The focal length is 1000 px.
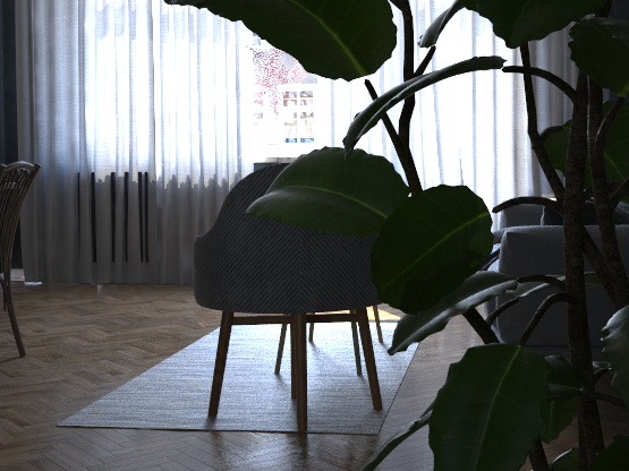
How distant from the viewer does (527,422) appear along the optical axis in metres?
0.75

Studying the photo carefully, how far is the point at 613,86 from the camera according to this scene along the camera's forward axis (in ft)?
2.43

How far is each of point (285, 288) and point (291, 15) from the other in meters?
2.19

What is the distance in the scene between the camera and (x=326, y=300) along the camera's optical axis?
3.04 metres

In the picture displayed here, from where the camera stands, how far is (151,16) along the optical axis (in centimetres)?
657

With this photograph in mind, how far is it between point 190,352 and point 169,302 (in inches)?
61.8

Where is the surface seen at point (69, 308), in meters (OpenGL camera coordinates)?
(-1.35, -0.40, -5.70)

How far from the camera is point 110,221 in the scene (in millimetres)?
6776

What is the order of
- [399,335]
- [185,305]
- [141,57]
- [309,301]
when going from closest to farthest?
[399,335] → [309,301] → [185,305] → [141,57]

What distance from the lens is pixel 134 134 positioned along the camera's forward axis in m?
6.66

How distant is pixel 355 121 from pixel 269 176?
2.14m

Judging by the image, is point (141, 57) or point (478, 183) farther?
point (141, 57)

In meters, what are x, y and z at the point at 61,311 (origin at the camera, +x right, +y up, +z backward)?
(-1.36, -0.41, -5.58)

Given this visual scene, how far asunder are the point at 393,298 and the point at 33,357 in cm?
371

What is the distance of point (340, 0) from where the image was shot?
0.84m

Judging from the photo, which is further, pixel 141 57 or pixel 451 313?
pixel 141 57

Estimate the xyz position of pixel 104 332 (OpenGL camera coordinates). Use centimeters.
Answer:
(-99, -46, -490)

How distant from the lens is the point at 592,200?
3392mm

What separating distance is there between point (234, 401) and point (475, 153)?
325 centimetres

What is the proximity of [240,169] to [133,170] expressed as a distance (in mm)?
727

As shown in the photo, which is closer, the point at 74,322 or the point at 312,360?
the point at 312,360

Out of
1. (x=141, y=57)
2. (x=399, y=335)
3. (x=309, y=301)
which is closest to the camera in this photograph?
(x=399, y=335)

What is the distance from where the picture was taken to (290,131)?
6.88m
